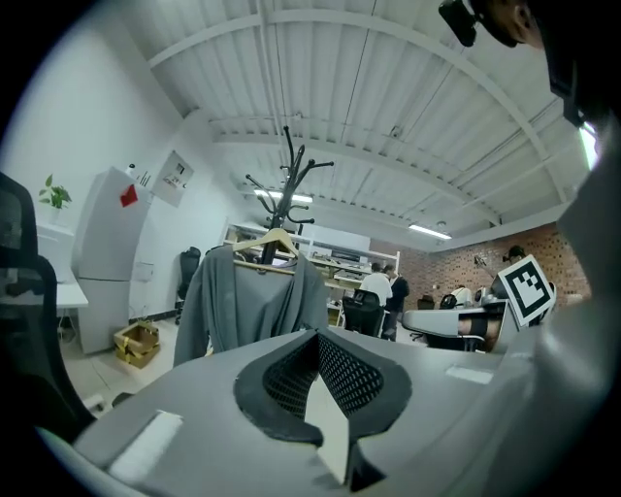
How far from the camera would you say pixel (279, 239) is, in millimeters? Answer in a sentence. In camera coordinates, pixel (279, 239) has a depth of 516 millimeters.
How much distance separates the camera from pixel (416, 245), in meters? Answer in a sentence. Along the camera's viewing axis, pixel (416, 245) is 3.558 meters out.
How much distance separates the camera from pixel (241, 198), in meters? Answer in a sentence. Along the camera's viewing axis, pixel (241, 198) is 3.201 meters out.
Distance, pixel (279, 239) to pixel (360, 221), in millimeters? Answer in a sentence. Pixel (279, 239) and pixel (360, 221) are 3349 millimeters apart.
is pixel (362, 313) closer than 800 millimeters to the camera no
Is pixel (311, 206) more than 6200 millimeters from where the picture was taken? no
